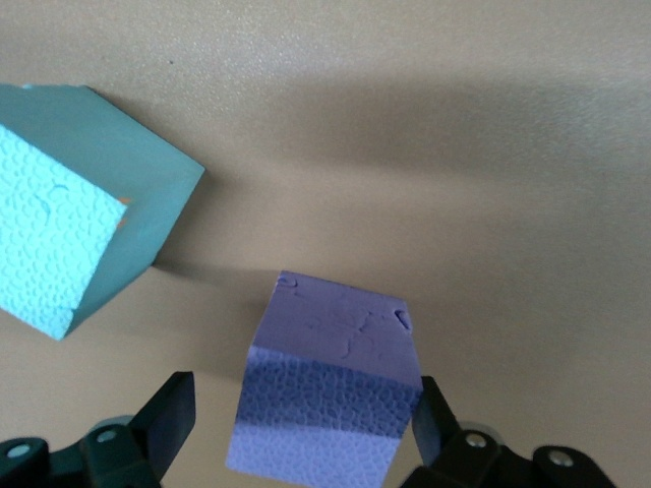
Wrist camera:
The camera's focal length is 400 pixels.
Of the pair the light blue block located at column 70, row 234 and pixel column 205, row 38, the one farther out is pixel column 205, row 38.
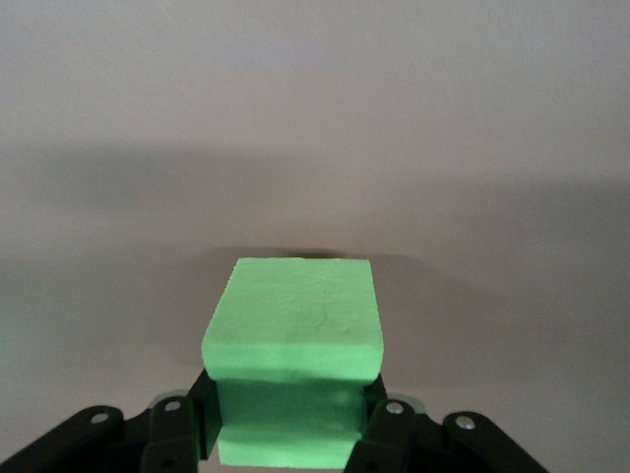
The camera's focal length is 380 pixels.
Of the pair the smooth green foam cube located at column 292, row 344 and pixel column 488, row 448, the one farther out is the smooth green foam cube located at column 292, row 344.
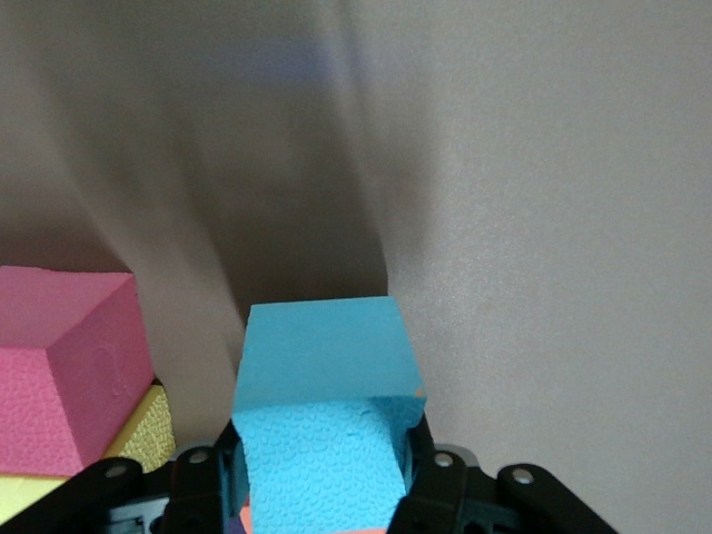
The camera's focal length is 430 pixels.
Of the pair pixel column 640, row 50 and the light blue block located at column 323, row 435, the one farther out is pixel column 640, row 50.
